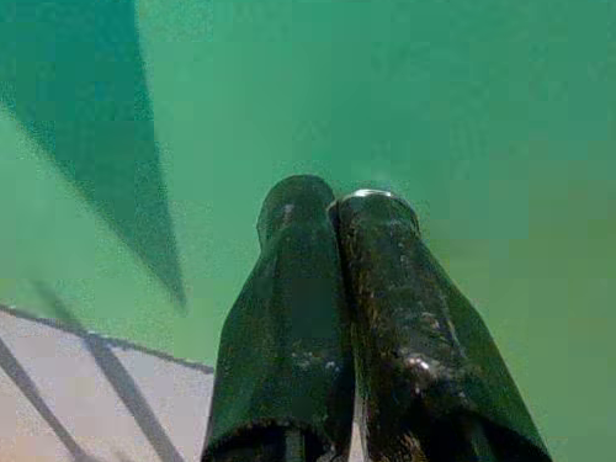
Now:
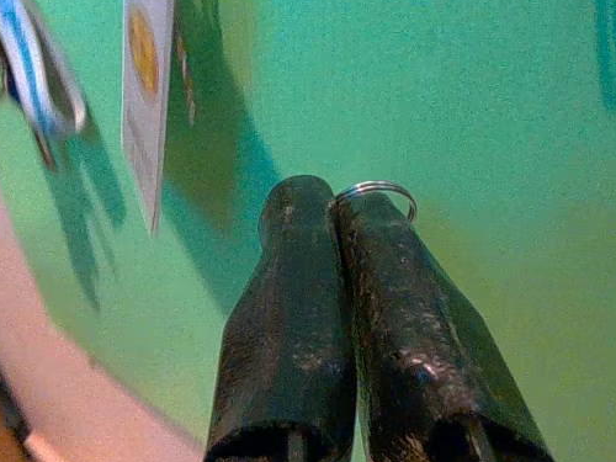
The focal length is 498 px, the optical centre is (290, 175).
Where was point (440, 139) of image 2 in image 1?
moved
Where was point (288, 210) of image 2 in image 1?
on the gripper
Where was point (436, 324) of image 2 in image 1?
on the gripper
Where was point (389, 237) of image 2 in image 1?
on the gripper
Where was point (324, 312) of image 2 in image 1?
on the gripper
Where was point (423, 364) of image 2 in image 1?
on the gripper
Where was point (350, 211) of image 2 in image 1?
on the gripper
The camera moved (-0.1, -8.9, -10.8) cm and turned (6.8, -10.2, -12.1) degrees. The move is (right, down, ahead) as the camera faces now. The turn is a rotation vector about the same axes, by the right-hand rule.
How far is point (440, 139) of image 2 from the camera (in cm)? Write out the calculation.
Same point in image 1: it moved, so can't triangulate
Estimated depth ≈ 11.4 cm
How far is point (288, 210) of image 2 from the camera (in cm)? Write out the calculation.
Same point in image 1: it moves with the camera, so can't triangulate
Estimated depth ≈ 8.6 cm
